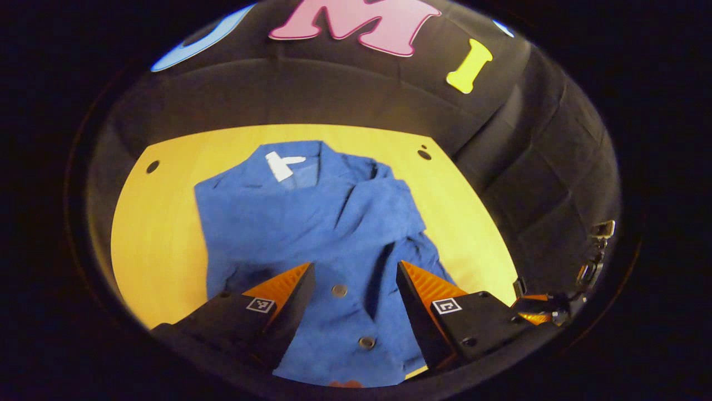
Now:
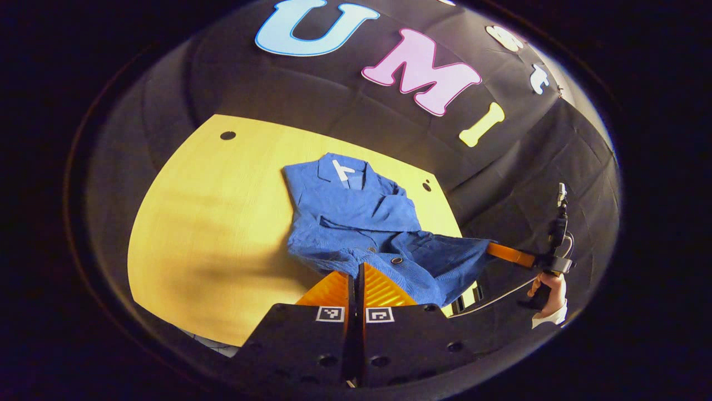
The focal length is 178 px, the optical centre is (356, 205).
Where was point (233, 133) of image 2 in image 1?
[158, 162]
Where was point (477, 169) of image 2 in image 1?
[482, 121]
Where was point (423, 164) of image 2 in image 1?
[410, 126]
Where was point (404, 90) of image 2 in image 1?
[339, 35]
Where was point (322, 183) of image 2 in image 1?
[247, 193]
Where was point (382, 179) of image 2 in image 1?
[351, 158]
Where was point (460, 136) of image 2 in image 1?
[448, 80]
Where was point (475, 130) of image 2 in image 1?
[464, 72]
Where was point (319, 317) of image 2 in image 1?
on the gripper
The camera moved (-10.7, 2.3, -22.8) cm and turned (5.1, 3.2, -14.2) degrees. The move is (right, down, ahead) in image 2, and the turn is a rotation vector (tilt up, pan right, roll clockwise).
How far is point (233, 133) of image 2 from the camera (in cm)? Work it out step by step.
Same point in image 1: (158, 162)
Lens distortion: too large to triangulate
Depth by eye ≈ 46.2 cm
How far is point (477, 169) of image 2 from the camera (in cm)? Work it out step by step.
Same point in image 1: (482, 121)
Lens distortion: too large to triangulate
Depth by eye ≈ 87.9 cm
